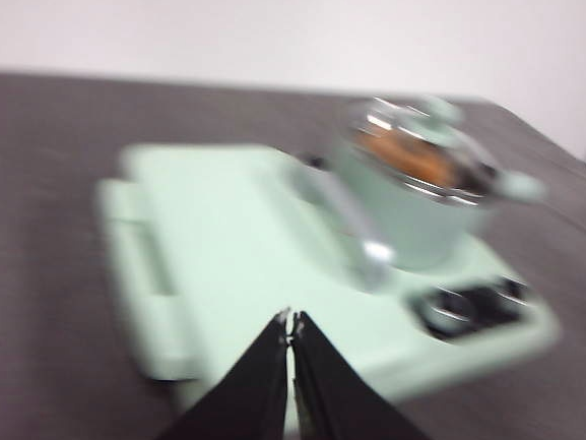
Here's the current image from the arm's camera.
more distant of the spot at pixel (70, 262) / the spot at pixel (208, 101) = spot at pixel (208, 101)
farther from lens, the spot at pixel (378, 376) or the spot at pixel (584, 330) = spot at pixel (584, 330)
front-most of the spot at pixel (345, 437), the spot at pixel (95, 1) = spot at pixel (345, 437)
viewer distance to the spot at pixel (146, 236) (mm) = 355
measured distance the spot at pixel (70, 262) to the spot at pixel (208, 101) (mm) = 374
